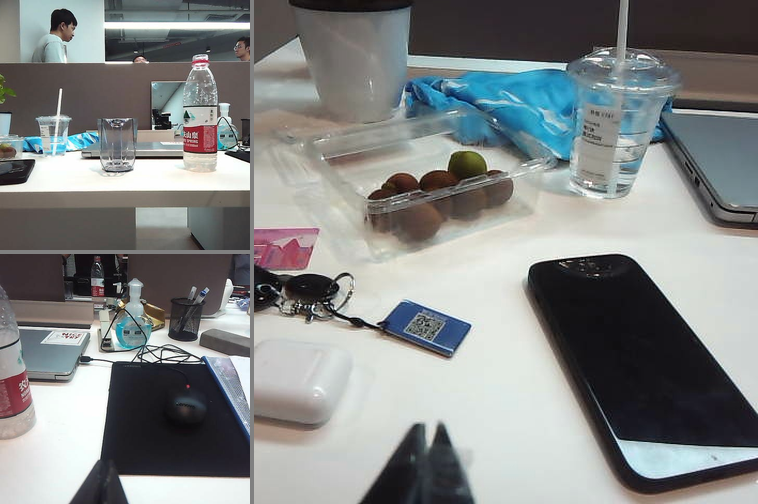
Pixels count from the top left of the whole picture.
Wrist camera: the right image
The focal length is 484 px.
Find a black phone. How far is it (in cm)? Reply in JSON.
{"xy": [649, 370], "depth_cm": 26.7}
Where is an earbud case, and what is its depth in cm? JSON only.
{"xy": [291, 380], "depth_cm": 24.0}
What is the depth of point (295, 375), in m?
0.243
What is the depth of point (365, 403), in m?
0.254
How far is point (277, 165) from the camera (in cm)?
47.5
